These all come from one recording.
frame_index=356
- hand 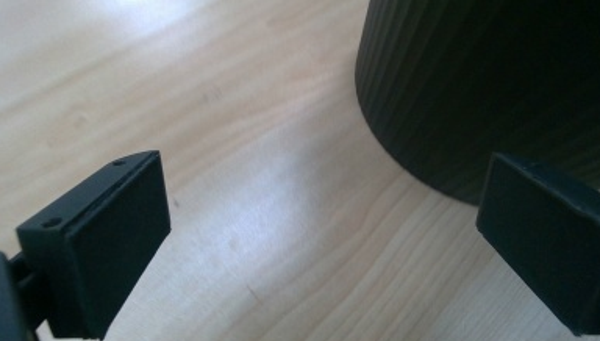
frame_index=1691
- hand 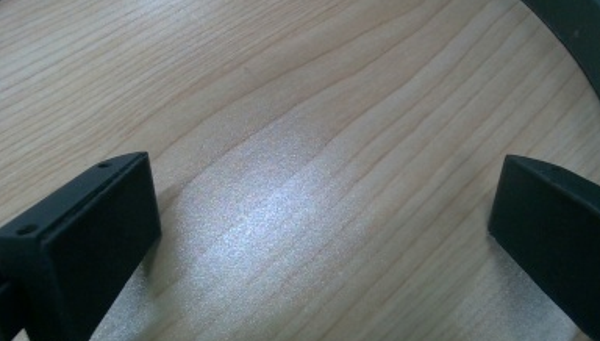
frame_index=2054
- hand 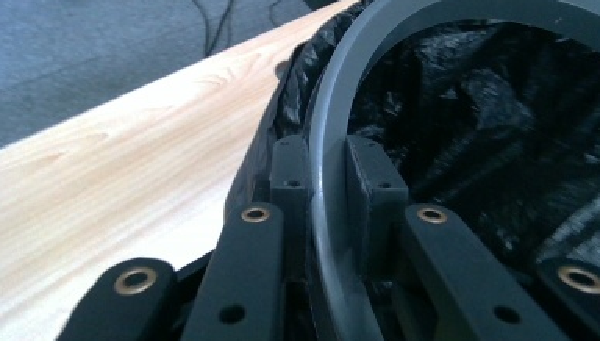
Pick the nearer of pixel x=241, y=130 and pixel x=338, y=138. pixel x=338, y=138
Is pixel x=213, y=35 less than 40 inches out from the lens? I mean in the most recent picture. no
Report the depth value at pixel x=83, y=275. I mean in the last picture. 13.1 inches
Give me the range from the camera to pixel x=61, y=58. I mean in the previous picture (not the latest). 4.7 inches
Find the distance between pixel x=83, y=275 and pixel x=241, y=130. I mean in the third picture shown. 9.3 inches
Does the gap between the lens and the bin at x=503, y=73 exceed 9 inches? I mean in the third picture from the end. no
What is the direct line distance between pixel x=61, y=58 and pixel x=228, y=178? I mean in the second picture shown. 3.0 inches
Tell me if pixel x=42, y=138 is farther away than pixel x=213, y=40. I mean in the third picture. no
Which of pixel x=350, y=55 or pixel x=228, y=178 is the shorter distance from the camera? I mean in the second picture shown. pixel x=228, y=178
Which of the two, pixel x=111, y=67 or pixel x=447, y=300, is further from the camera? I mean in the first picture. pixel x=111, y=67
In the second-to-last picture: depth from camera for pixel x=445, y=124 4.4 inches
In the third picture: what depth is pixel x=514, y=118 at 8.8 inches
